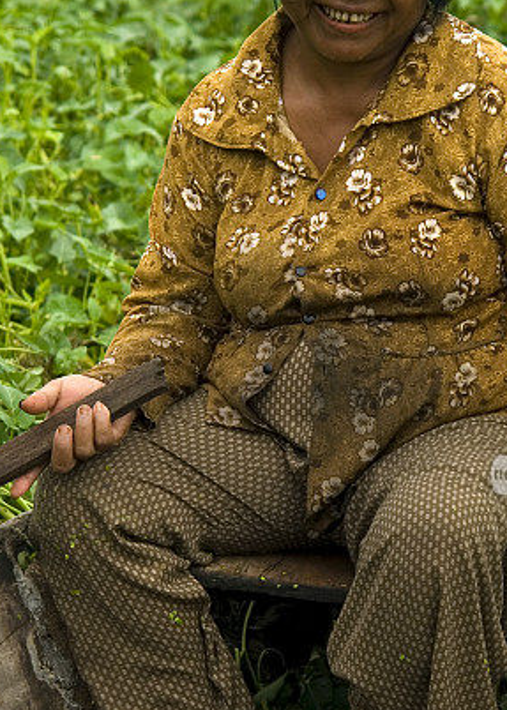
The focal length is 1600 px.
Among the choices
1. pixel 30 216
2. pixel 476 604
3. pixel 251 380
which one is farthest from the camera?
pixel 30 216

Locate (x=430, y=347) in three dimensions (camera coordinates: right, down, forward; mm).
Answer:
(260, -12, 2357)

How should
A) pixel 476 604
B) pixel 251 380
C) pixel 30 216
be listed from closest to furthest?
pixel 476 604
pixel 251 380
pixel 30 216

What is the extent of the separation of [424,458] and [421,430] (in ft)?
0.38

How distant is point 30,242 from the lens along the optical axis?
403 cm

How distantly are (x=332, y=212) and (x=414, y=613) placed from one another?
0.63m

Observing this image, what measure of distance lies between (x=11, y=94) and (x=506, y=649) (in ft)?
10.7

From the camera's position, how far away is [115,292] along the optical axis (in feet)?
12.8

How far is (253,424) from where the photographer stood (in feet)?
8.09

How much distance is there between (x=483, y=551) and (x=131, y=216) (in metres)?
2.43

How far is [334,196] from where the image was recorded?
2376mm

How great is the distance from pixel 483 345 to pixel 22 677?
2.81 feet

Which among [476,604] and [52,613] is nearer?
[476,604]

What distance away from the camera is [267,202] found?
7.99ft

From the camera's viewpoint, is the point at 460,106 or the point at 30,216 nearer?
the point at 460,106

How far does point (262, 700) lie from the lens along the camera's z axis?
105 inches

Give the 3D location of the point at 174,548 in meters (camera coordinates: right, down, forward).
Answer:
(-0.12, 0.29, 2.39)

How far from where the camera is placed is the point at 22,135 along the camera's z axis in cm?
433

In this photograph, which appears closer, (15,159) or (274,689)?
(274,689)

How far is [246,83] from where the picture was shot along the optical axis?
250 cm

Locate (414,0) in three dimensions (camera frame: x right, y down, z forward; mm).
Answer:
(231, -506, 2330)

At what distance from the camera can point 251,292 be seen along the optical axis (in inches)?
95.4

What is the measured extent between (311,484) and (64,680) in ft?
1.67
